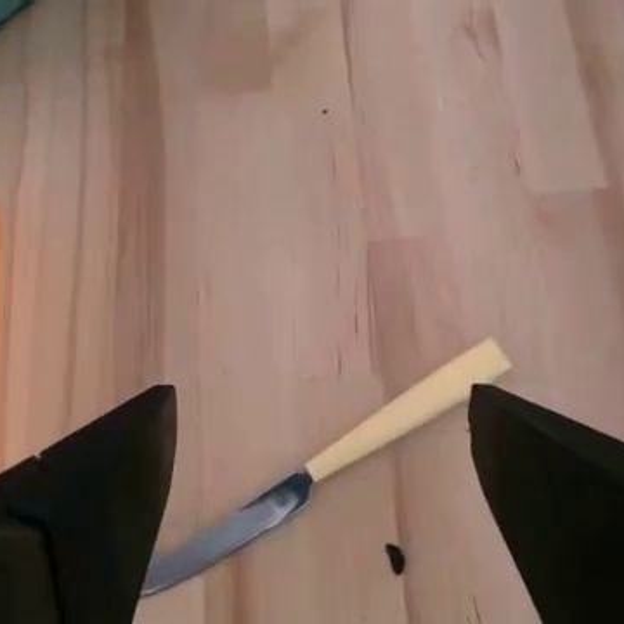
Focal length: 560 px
[request] For the pale yellow-handled knife near (x=411, y=413), what's the left/right correction for the gripper?
[reply] 55 mm right.
[request] What's the approach-axis offset to the pale yellow-handled knife near (x=411, y=413) from the fingertips?
[reply] Roughly 142 mm.
